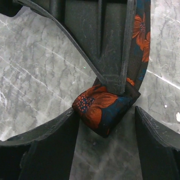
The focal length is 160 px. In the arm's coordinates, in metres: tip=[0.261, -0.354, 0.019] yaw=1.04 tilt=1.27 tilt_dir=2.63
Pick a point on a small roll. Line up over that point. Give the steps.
Small roll: at (103, 108)
Spot straight below the gripper: (107, 110)
Gap right in the image ≈ -0.002 m
Gap up in the image ≈ -0.006 m
Image right, in the arm's axes = (cos(yaw), sin(yaw)) = (cos(1.04), sin(1.04)) = (0.506, 0.862)
Image up, in the arm's axes = (-sin(yaw), cos(yaw)) = (-0.862, 0.506)
Move = gap right × image right + gap up × image up = -0.002 × (0.506, 0.862) + (-0.006) × (-0.862, 0.506) = (0.004, -0.005) m
New position = tip + move = (0.261, -0.354) + (0.004, -0.005) = (0.265, -0.359) m
Distance to move = √(0.004² + (-0.005)²) = 0.006 m
Lined up to begin with (within 0.02 m)? 0.006 < 0.02, so yes
